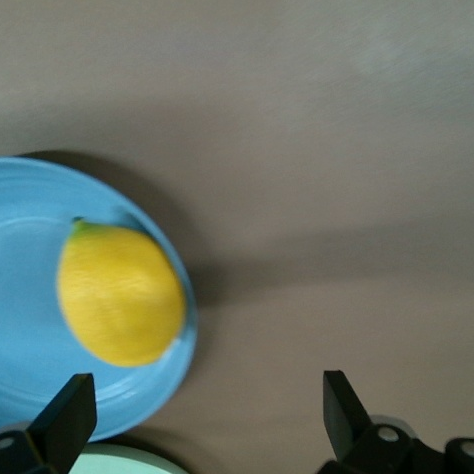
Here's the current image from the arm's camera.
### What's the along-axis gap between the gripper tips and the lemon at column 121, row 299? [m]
Approx. 0.043m.

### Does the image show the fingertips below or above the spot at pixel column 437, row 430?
The fingertips appear above the spot at pixel column 437, row 430 in the image.

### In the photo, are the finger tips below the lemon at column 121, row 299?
Yes.

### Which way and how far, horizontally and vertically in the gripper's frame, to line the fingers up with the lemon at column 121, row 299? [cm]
Go 4.9cm to the left and 2.1cm up.

